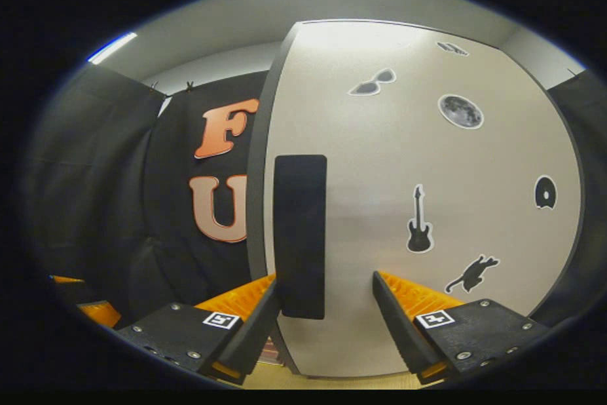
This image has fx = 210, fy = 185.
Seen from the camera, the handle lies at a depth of 12 cm.
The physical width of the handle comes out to 3 cm.
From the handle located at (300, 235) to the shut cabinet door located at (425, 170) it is 11 cm.
